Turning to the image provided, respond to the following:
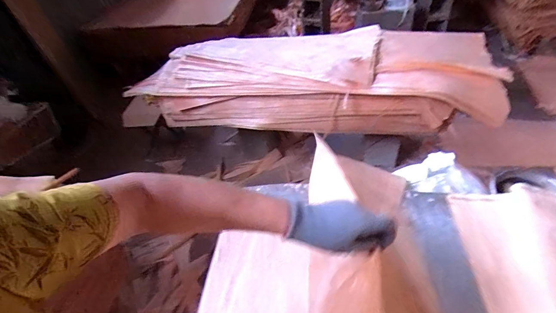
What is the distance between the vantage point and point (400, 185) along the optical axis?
78.4cm

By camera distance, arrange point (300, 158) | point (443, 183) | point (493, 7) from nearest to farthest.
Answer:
point (443, 183) < point (300, 158) < point (493, 7)

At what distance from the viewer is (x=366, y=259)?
0.409 m

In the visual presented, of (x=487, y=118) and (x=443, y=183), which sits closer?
(x=443, y=183)

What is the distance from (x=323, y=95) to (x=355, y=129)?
242 mm

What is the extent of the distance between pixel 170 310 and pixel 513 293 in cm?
126.1

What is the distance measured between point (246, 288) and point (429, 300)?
343 millimetres

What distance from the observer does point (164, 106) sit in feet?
5.384

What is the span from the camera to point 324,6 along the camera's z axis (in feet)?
8.431

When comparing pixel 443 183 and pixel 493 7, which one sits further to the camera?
pixel 493 7

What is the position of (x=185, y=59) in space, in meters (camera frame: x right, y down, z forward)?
(-0.465, -0.487, 1.558)

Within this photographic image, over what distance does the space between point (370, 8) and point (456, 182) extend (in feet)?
6.785

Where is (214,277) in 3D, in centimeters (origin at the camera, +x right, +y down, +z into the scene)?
(-12.8, 24.4, 62.8)

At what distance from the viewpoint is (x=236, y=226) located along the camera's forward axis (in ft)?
1.320

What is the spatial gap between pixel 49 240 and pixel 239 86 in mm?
1277

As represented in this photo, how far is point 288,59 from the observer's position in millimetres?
1431

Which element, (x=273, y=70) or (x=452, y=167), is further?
(x=273, y=70)

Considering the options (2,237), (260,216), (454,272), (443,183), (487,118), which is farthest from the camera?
(487,118)

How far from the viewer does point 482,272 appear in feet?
1.927

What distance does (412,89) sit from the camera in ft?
4.294

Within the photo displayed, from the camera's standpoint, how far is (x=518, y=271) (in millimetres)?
571

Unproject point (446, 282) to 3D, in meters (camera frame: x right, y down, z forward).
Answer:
(0.320, 0.239, 0.590)

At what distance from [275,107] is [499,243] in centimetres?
106.4
